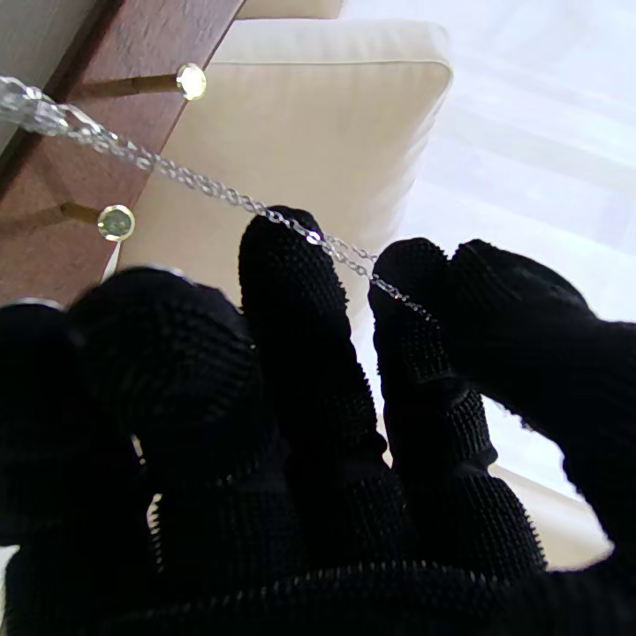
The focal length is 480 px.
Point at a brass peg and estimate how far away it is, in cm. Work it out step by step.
Position in the image: (185, 82)
Edges: (102, 82), (206, 82)
Size in pixels = 206 - 102 = 104 px
True size ~ 3.1 cm
Depth = focal length * true size / size in pixels = 480 * 3.1 / 104 = 14.3 cm
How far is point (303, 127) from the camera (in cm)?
37.2
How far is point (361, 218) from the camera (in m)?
0.373
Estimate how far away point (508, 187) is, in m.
0.373
